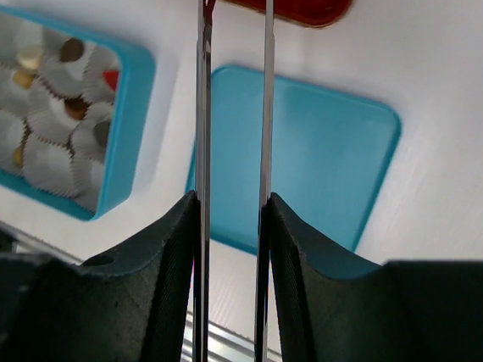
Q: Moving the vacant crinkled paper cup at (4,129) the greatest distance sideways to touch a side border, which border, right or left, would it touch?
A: right
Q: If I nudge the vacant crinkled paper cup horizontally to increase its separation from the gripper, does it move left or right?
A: left
